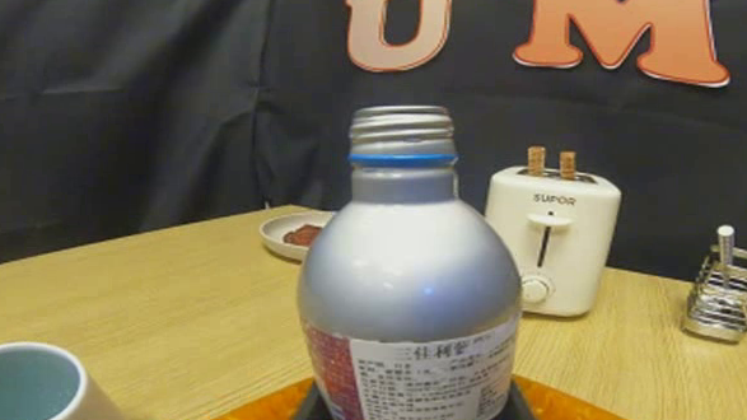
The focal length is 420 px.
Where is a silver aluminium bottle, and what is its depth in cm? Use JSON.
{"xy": [407, 302], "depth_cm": 9.6}
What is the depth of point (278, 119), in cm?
94.6
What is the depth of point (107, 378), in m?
0.229
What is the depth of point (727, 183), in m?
0.549
